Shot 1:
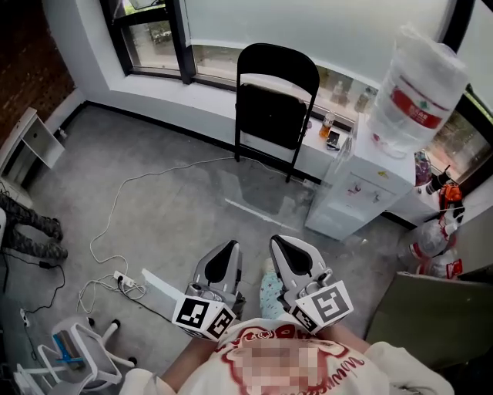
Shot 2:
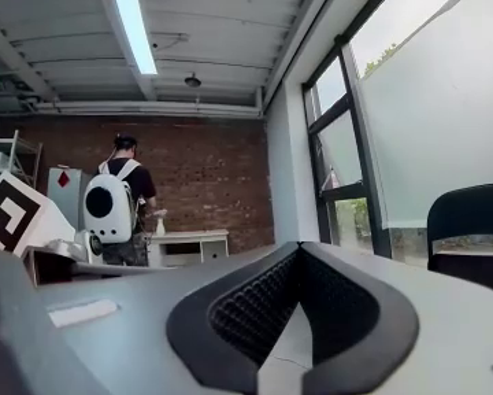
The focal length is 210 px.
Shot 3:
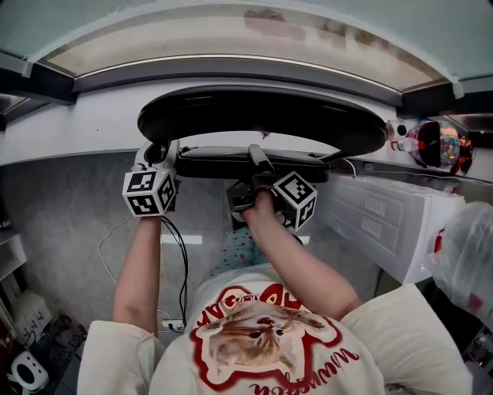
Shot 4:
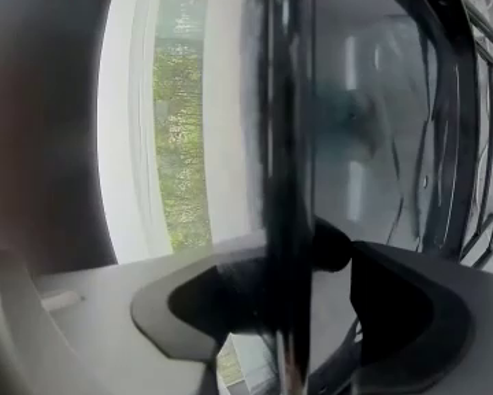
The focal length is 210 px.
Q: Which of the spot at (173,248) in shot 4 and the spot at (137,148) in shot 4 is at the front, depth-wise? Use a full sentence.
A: Checking the spot at (173,248) in shot 4 against the spot at (137,148) in shot 4, the one with less depth is the spot at (137,148) in shot 4.
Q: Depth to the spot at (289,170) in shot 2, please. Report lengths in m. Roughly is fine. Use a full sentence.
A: The spot at (289,170) in shot 2 appears at a camera distance of 2.3 m.
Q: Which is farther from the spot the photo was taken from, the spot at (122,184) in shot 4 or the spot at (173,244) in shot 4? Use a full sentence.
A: Comparing the spot at (173,244) in shot 4 and the spot at (122,184) in shot 4, the more distant object is the spot at (173,244) in shot 4.
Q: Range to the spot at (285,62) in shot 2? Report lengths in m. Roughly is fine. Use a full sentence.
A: The spot at (285,62) in shot 2 has a depth from the camera of 2.0 m.
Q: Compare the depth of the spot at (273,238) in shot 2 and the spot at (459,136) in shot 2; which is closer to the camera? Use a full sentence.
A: For the spot at (273,238) in shot 2 versus the spot at (459,136) in shot 2, closer to the camera is the spot at (459,136) in shot 2.
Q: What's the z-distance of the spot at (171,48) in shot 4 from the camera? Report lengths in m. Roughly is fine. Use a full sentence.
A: As far as I can tell, the spot at (171,48) in shot 4 is 0.4 m from the camera.
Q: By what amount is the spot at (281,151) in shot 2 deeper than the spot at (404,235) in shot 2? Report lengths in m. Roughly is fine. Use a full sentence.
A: Along the optical axis, the spot at (281,151) in shot 2 is offset behind the spot at (404,235) in shot 2 by 1.4 m.
